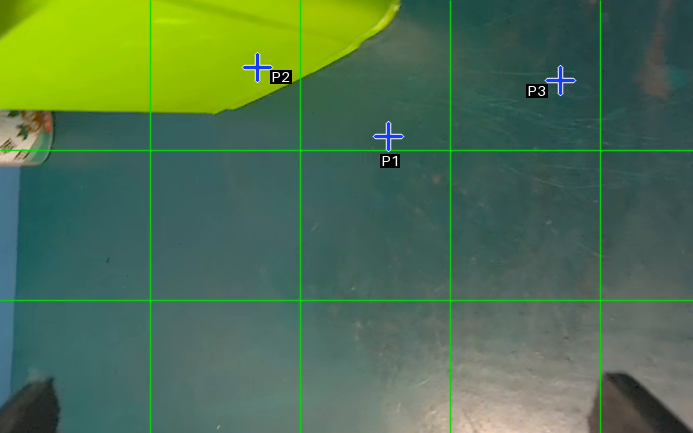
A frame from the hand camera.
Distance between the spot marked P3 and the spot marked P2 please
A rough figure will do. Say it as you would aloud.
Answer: twenty centimetres
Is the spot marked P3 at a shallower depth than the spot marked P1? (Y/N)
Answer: Y
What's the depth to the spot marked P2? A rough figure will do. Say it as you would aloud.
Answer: thirty-nine centimetres
